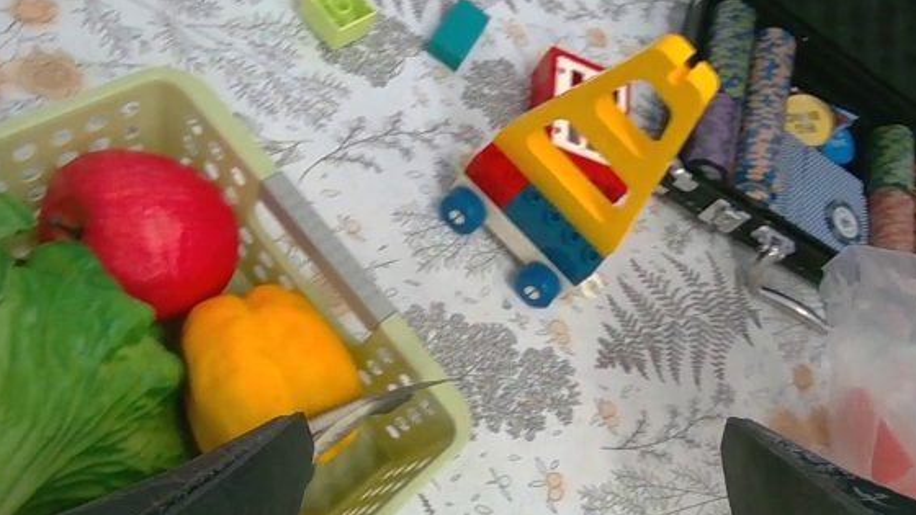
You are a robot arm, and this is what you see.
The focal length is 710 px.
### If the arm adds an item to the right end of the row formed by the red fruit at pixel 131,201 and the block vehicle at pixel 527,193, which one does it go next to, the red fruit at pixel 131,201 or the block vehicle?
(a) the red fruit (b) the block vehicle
b

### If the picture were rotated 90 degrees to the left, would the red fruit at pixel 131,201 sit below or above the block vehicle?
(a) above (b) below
b

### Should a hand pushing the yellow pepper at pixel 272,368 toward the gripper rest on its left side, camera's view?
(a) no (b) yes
b

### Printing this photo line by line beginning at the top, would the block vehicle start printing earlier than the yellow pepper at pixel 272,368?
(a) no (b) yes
b

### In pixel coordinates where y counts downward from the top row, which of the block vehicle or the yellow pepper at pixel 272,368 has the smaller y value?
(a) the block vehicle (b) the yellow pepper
a

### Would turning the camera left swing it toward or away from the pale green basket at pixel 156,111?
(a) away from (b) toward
b

